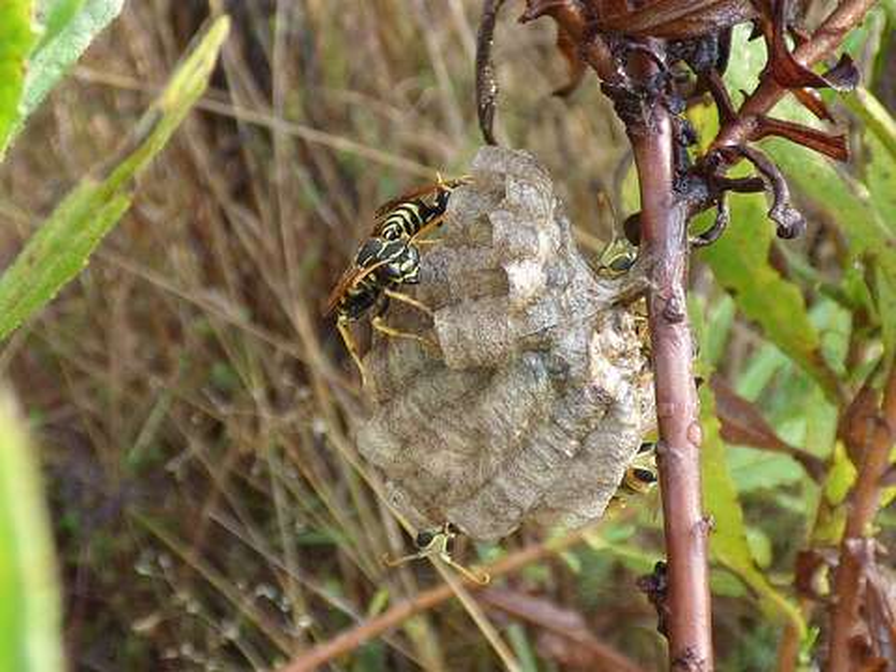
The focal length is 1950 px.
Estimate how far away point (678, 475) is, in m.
0.135
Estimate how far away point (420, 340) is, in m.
0.157
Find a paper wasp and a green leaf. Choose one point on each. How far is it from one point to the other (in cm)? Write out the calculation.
Paper wasp: pixel (389, 262), depth ≈ 16.4 cm
Green leaf: pixel (734, 521), depth ≈ 19.7 cm
Difference across the image ≈ 4.2 cm
Depth difference = 19.7 − 16.4 = 3.3 cm
Total distance = √(difference across the image² + depth difference²) = √(4.2² + 3.3²) = 5.3 cm
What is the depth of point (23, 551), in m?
0.086
